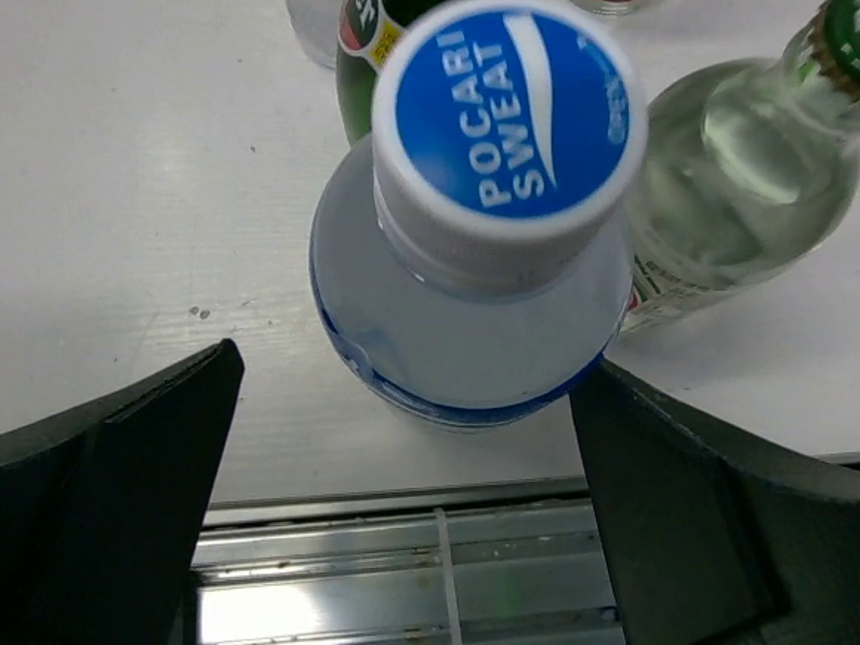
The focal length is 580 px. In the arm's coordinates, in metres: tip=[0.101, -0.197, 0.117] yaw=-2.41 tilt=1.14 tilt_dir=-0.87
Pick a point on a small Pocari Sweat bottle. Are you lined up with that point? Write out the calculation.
Small Pocari Sweat bottle: at (513, 233)
Going straight down, the gripper lands at: (401, 361)
Gap right in the picture ≈ 0.009 m
Gap up in the picture ≈ 0.000 m
Picture right, in the arm's axes = (cos(yaw), sin(yaw)) = (cos(-2.41), sin(-2.41)) = (-0.744, -0.668)
Picture up, in the arm's axes = (-sin(yaw), cos(yaw)) = (0.668, -0.744)
Move = gap right × picture right + gap up × picture up = 0.009 × (-0.744, -0.668) + 0.000 × (0.668, -0.744) = (-0.007, -0.006) m
Goal = tip + move = (0.101, -0.197) + (-0.007, -0.006) = (0.094, -0.203) m
Distance to move = √((-0.007)² + (-0.006)²) = 0.009 m
Lined up (within 0.02 m)? 0.009 < 0.02, so yes
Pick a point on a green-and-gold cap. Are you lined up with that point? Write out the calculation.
Green-and-gold cap: at (857, 28)
Going straight down, the gripper lands at: (401, 361)
Gap right in the picture ≈ 0.084 m
Gap up in the picture ≈ 0.056 m
Picture right, in the arm's axes = (cos(yaw), sin(yaw)) = (cos(-2.41), sin(-2.41)) = (-0.744, -0.668)
Picture up, in the arm's axes = (-sin(yaw), cos(yaw)) = (0.668, -0.744)
Move = gap right × picture right + gap up × picture up = 0.084 × (-0.744, -0.668) + 0.056 × (0.668, -0.744) = (-0.025, -0.098) m
Goal = tip + move = (0.101, -0.197) + (-0.025, -0.098) = (0.076, -0.295) m
Distance to move = √((-0.025)² + (-0.098)²) = 0.101 m
Lined up (within 0.02 m)? 0.101 ≥ 0.02, so no
